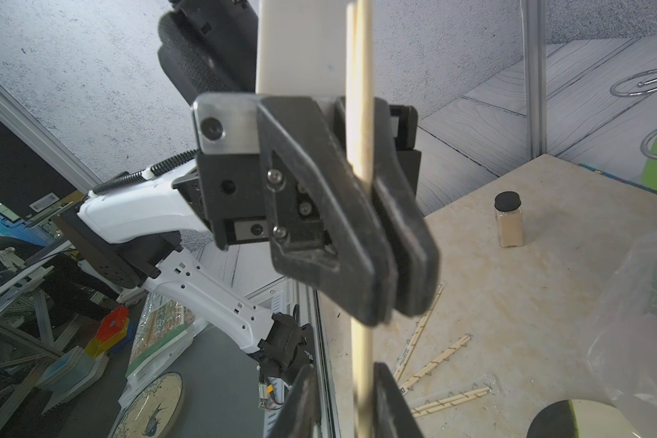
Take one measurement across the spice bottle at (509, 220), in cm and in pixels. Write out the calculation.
Physical span: about 10.7 cm
Edge pixels: (506, 191), (512, 246)
Apparent span = sqrt((512 - 506)^2 + (246 - 191)^2) = 55 px
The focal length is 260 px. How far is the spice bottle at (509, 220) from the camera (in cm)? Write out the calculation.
Distance from the camera = focal length * physical span / apparent span = 260 * 10.7 / 55 = 50.6 cm
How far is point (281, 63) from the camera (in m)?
0.102
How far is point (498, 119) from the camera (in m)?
0.659
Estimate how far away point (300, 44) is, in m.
0.101
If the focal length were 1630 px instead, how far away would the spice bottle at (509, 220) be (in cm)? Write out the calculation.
Distance from the camera = focal length * physical span / apparent span = 1630 * 10.7 / 55 = 317.1 cm
